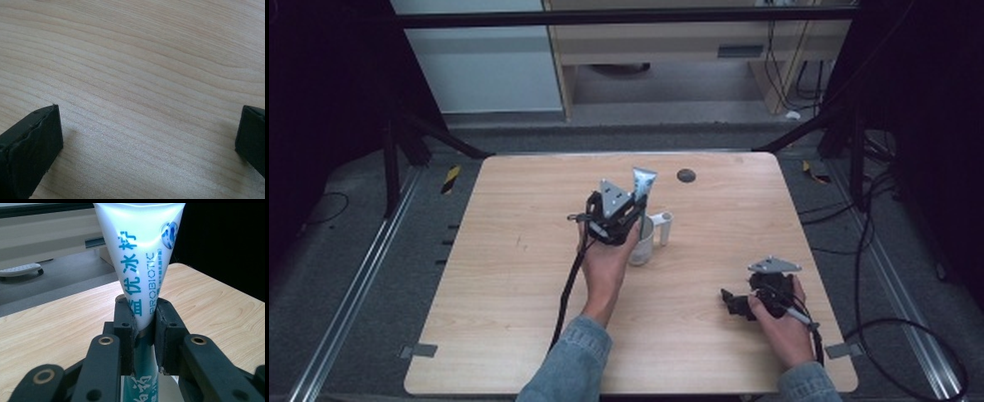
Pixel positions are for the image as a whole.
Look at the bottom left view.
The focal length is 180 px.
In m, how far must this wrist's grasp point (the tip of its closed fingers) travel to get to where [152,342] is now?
0.023

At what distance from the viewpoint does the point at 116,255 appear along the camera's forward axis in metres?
0.081

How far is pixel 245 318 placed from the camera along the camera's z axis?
35.8 centimetres

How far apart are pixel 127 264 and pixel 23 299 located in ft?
5.317

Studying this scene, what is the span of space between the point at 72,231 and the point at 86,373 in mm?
1398

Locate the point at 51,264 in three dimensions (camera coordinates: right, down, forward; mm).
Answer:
(-919, -424, 1973)

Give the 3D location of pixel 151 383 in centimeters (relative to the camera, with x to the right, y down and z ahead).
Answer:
(1.1, 4.5, 10.2)

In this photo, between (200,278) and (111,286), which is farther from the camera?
(200,278)

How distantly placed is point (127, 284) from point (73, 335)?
0.262 m

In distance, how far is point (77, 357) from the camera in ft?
0.912

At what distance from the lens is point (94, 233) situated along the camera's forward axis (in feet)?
4.488

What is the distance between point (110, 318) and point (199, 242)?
0.940 meters

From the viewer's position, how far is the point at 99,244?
1.449 m

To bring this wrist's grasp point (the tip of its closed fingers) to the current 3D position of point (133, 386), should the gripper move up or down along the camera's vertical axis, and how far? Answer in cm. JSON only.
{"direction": "down", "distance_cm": 3.9}

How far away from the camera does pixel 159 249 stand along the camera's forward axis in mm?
79

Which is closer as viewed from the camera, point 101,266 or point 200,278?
point 200,278

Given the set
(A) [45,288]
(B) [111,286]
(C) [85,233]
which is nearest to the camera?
(B) [111,286]

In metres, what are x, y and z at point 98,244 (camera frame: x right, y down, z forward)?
(-0.273, -0.466, 1.443)

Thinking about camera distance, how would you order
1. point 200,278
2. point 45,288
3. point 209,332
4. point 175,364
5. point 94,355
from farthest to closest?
1. point 45,288
2. point 200,278
3. point 209,332
4. point 175,364
5. point 94,355

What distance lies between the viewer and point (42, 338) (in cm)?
30.7

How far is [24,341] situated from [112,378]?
31.0 cm

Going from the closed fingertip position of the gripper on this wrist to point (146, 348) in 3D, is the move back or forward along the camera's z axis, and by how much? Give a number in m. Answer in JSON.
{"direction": "back", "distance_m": 0.019}

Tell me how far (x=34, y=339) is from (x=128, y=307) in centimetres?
27.9

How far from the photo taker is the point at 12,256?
3.753 feet

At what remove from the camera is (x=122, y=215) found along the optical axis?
0.074 m

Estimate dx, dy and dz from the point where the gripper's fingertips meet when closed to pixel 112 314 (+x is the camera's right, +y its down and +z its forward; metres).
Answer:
(-0.045, 0.017, 0.250)

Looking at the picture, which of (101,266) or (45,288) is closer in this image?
(45,288)
